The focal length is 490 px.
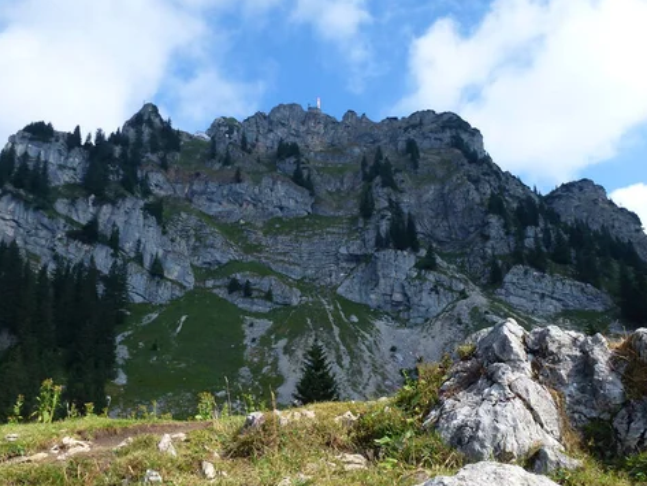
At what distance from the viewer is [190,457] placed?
342 inches

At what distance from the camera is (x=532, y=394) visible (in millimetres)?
8719

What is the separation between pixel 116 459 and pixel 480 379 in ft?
22.6

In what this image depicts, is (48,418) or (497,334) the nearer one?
(497,334)

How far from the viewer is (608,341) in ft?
32.8

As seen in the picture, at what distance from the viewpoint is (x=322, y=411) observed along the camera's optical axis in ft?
36.8

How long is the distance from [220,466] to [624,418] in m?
7.07

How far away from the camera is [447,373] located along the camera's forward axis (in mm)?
10336

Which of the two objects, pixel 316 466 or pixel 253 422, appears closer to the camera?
pixel 316 466

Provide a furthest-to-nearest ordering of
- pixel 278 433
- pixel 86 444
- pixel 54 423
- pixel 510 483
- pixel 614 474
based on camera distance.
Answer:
pixel 54 423 → pixel 86 444 → pixel 278 433 → pixel 614 474 → pixel 510 483

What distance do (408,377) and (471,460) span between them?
11.4ft

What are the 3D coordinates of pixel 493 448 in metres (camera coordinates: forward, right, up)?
(7.64, 2.68, -3.25)

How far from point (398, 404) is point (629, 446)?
160 inches

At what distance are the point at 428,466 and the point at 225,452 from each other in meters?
3.92

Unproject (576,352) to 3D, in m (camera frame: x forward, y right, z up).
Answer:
(9.75, 5.05, -2.19)

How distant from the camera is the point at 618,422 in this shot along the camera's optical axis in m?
8.45

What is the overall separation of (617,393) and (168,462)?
809cm

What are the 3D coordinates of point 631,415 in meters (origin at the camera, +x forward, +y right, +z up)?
(8.42, 5.33, -2.99)

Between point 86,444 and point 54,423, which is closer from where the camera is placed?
point 86,444

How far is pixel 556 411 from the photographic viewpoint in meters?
8.69

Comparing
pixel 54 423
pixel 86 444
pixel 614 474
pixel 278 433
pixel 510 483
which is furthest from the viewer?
pixel 54 423

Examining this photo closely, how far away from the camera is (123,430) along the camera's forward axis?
13530 millimetres

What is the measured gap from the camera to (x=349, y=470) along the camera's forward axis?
25.0ft
